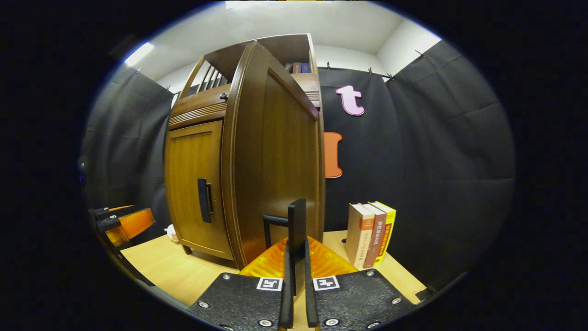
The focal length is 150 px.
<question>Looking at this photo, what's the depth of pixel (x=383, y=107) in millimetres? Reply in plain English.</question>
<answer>The distance from the camera to pixel (x=383, y=107) is 844 millimetres.</answer>
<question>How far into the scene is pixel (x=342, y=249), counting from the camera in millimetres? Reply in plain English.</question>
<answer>From the lens, pixel (x=342, y=249) is about 616 millimetres away.</answer>
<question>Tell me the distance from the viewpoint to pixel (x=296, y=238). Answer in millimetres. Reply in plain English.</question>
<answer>The picture puts pixel (x=296, y=238) at a depth of 112 millimetres.</answer>
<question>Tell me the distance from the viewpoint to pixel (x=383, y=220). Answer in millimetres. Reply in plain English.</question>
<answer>Pixel (x=383, y=220) is at a depth of 395 millimetres.</answer>
